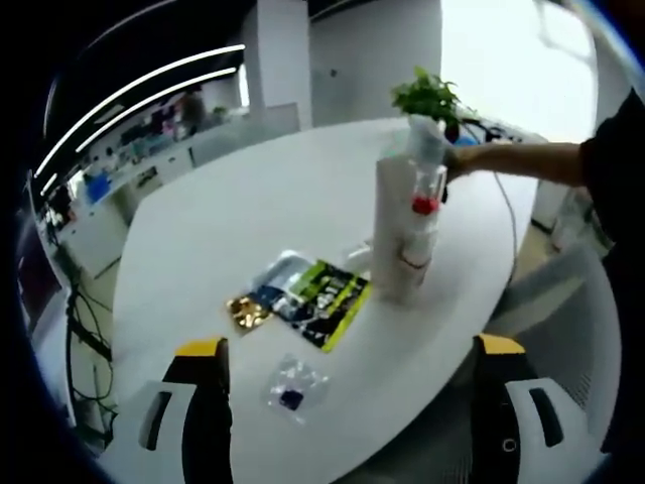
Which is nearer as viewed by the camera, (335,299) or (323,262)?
(335,299)

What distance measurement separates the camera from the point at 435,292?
27.8 centimetres

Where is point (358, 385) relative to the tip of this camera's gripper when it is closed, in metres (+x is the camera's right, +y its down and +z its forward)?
(0.019, 0.097, 0.071)

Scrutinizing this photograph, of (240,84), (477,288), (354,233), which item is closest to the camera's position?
(477,288)

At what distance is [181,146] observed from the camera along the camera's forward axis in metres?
1.499

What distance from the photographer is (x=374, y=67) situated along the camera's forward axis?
1909 mm

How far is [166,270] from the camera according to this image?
1.069 ft

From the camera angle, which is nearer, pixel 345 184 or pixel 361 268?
pixel 361 268

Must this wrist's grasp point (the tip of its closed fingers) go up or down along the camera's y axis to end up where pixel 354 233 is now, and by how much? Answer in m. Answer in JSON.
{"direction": "up", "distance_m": 0.076}

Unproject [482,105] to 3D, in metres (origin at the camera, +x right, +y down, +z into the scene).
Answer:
(1.346, -1.375, 1.387)

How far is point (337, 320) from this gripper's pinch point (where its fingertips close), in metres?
0.137

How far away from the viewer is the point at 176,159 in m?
1.500

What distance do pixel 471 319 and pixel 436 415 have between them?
13.7 cm

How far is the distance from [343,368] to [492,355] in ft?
0.585

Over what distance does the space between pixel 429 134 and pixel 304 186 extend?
386mm

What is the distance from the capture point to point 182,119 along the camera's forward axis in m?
2.257

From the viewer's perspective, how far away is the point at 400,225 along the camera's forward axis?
201 millimetres

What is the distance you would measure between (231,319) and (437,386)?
0.276m

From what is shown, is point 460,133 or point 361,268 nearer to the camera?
point 361,268

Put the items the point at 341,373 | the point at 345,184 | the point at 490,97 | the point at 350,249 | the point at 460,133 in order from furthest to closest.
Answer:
the point at 490,97, the point at 460,133, the point at 345,184, the point at 350,249, the point at 341,373

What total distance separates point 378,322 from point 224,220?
1.317 feet

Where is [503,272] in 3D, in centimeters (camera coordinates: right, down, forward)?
(27.5, 4.2, 29.0)

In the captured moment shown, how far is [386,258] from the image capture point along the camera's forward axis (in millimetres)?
223

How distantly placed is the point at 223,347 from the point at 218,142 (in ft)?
4.438

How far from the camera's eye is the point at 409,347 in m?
0.224

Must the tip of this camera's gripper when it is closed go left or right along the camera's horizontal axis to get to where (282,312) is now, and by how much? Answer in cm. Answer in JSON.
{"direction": "left", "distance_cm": 7.6}

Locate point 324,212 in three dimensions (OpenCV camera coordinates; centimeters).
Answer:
(-3.8, -7.3, 43.5)
